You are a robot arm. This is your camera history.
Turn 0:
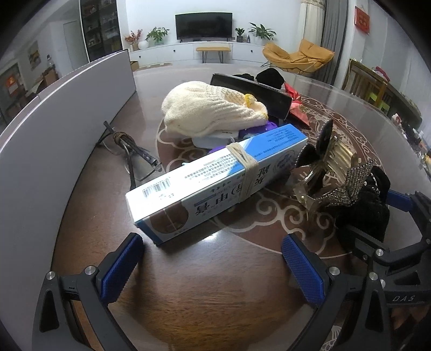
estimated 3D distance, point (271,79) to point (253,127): 17 cm
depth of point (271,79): 23 cm
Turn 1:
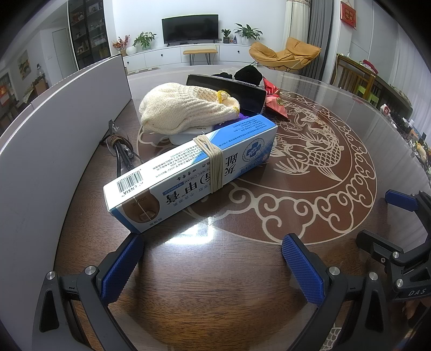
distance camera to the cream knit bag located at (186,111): 13 cm
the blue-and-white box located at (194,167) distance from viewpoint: 10 cm
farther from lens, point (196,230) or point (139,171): Point (196,230)
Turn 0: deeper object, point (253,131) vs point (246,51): Point (246,51)
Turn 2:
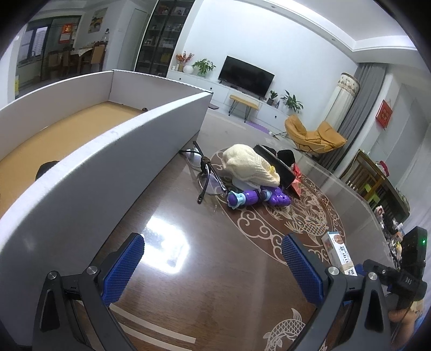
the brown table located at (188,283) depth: 13 cm
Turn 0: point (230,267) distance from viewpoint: 10 cm
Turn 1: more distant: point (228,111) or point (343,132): Point (343,132)
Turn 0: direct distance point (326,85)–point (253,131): 52 cm
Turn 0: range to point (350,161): 8 cm
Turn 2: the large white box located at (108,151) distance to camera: 9 cm
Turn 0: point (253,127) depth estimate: 15 cm
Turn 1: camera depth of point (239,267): 10 cm
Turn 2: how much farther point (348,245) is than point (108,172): 18 cm
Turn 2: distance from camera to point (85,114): 27 cm
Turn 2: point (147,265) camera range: 13 cm
